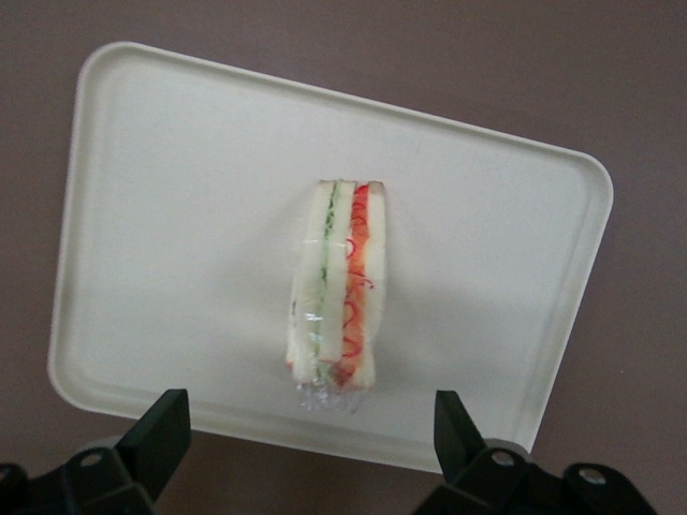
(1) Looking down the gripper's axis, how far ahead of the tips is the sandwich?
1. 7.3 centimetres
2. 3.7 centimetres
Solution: 1
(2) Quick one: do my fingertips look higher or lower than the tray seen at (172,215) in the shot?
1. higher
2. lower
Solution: 2
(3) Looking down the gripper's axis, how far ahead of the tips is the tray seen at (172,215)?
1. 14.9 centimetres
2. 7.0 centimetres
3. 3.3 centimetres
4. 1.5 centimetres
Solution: 1
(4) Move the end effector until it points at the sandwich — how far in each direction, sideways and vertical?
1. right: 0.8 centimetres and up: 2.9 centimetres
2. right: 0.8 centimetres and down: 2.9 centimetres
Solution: 1
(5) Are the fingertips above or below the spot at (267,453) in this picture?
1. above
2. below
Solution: 1
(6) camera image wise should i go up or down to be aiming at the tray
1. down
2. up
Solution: 2
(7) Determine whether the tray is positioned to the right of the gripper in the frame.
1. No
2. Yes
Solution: 1
